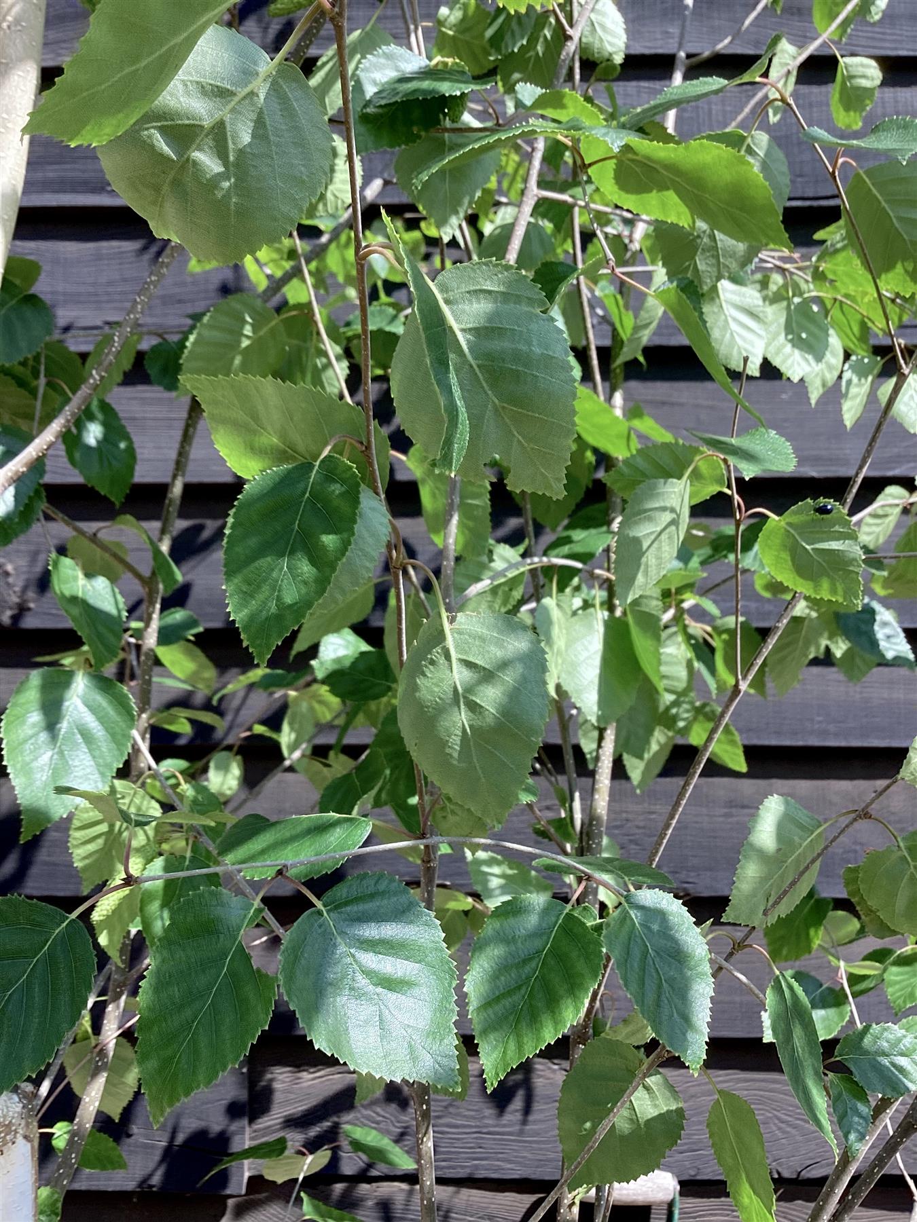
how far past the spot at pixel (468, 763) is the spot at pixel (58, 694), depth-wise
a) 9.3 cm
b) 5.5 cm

a) 9.3 cm

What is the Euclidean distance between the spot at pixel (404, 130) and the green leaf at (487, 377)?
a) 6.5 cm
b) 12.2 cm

b) 12.2 cm

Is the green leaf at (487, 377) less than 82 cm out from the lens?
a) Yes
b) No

a) Yes

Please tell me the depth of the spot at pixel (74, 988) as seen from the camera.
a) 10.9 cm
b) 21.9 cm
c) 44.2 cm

c) 44.2 cm

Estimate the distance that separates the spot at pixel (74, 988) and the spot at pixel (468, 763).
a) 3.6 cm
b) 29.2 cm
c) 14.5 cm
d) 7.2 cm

c) 14.5 cm

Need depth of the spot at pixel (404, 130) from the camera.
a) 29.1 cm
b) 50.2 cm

b) 50.2 cm

